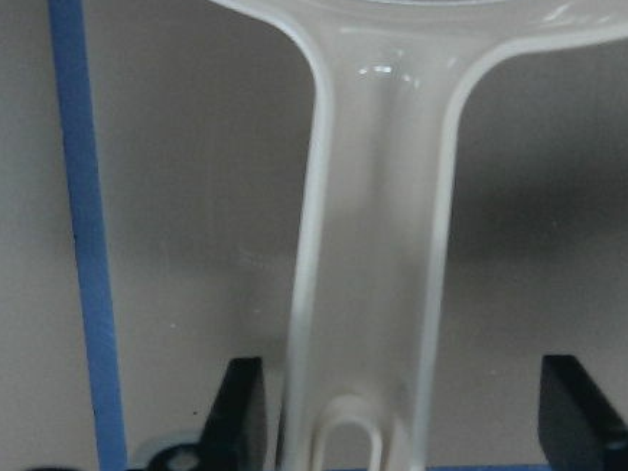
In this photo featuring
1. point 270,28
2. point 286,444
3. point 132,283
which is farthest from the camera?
point 132,283

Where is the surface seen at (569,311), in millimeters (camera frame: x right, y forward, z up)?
(86, 223, -25)

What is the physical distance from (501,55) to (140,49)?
110 millimetres

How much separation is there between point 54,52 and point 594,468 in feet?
0.59

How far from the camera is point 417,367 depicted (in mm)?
148

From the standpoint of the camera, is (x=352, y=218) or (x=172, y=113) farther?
(x=172, y=113)

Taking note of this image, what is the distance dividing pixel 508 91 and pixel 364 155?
0.08 m

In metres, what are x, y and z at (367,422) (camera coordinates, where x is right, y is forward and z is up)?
(0.012, 0.150, -0.041)

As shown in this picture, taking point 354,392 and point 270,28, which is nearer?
point 354,392

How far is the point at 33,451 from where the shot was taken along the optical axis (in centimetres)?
23.9

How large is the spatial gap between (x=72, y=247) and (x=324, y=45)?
11.7 centimetres

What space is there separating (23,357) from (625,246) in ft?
0.66

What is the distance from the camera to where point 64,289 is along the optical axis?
22.4 cm

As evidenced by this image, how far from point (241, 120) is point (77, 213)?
0.06m

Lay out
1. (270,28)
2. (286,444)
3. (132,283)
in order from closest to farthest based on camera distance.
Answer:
(286,444) < (270,28) < (132,283)

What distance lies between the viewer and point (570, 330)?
0.22m

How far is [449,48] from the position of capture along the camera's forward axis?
145 millimetres

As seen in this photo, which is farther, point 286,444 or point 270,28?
point 270,28

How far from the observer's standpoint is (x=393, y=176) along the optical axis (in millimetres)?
147

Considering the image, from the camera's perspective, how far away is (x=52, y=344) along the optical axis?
22.9cm

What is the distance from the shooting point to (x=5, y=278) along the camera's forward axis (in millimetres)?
223

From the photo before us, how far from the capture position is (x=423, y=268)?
0.482 ft

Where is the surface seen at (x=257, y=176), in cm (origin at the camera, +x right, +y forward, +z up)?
(-1.8, 21.3, 1.8)
